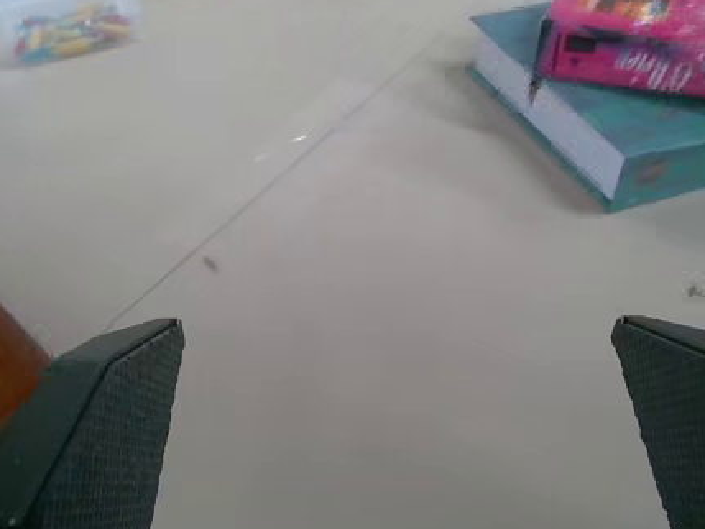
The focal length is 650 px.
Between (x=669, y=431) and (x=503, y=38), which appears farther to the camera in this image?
(x=503, y=38)

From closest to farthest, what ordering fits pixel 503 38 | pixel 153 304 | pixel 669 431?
1. pixel 669 431
2. pixel 153 304
3. pixel 503 38

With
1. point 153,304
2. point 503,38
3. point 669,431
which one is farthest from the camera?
point 503,38

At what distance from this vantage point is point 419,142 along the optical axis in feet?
1.134

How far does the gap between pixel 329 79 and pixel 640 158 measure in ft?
0.630

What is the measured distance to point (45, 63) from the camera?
424mm

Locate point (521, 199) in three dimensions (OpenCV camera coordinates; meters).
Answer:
(0.079, -0.030, 0.306)

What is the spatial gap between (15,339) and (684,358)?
23.3cm

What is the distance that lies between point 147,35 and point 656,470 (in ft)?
1.471

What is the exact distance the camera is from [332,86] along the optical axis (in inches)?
15.45

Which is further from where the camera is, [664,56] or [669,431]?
[664,56]

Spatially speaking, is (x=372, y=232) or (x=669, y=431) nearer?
(x=669, y=431)

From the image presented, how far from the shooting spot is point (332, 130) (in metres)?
0.356

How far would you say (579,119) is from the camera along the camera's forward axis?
12.12 inches

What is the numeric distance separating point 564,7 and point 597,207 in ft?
0.367

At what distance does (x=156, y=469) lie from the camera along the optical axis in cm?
8.7

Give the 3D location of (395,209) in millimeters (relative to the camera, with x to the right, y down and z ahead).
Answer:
(20, -25, 303)

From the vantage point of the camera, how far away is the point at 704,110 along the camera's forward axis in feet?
1.023

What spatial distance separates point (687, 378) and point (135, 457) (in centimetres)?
7.0

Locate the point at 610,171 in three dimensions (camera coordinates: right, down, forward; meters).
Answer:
(0.114, -0.041, 0.291)

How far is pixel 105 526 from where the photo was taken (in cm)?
6.8

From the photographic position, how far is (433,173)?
324mm
